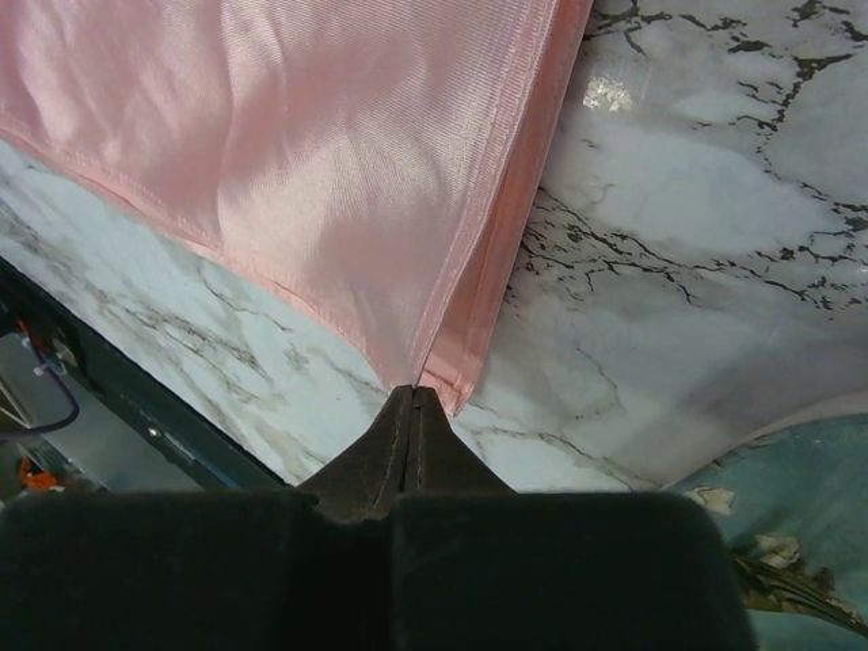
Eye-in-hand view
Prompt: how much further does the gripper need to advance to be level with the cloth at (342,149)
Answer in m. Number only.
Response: 0.056

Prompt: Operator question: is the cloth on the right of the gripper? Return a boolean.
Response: false

